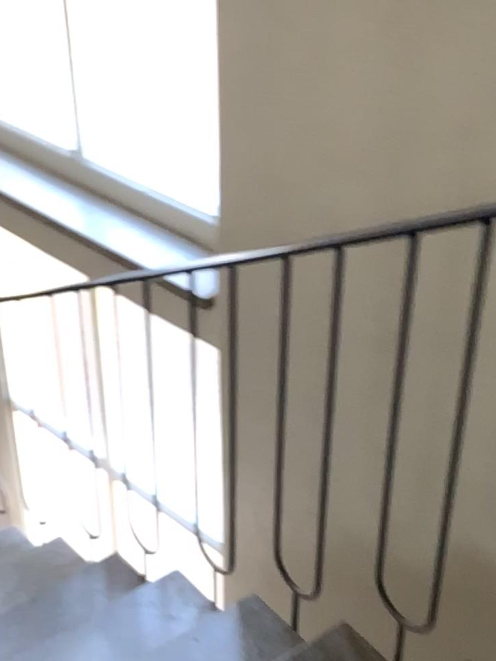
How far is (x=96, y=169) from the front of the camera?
3.27 m

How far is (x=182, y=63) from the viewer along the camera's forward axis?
9.25 ft

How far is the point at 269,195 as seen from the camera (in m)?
2.44

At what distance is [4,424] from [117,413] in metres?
0.86

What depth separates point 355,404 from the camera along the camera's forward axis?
251 cm

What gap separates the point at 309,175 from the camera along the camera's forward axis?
233 cm

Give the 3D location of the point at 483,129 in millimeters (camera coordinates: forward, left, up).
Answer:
(1966, -425, 364)

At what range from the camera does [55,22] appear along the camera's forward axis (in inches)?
123

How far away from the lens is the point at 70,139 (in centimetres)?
331

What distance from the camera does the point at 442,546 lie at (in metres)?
1.98

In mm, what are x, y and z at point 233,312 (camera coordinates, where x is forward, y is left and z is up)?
(2670, 35, 44)

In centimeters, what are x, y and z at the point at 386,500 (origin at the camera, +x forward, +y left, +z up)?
(257, -33, -40)

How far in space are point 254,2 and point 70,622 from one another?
1.52 m

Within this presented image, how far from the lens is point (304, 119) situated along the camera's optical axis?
227 cm
